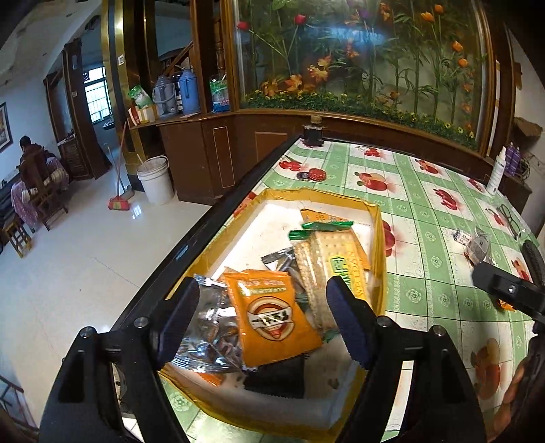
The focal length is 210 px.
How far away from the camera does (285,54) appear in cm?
98.5

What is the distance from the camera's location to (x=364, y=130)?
41.38 inches

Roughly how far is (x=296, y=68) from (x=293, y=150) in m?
0.891

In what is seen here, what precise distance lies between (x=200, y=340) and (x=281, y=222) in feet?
0.692

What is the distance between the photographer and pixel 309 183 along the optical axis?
40.7cm

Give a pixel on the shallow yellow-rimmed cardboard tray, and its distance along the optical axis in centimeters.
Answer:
(380, 252), 20.4 centimeters

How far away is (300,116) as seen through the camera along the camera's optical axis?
114.8cm

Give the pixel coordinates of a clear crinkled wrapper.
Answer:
(208, 331)

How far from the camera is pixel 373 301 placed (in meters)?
0.174

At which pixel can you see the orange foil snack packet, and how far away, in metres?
[271,315], 0.154 metres

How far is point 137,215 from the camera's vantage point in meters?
1.670

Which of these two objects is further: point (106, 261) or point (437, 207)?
point (106, 261)

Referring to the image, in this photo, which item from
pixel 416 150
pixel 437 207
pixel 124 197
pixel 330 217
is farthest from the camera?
pixel 124 197

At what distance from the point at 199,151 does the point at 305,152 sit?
42.07 inches

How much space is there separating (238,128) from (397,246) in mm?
1326

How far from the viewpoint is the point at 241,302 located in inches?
6.13

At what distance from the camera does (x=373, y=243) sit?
0.803 feet

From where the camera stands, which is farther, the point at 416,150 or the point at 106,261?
the point at 106,261

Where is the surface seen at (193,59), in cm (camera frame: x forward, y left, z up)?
(108.6, 48.4, 115.3)

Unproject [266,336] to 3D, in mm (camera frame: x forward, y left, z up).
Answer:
(140, -4, -84)
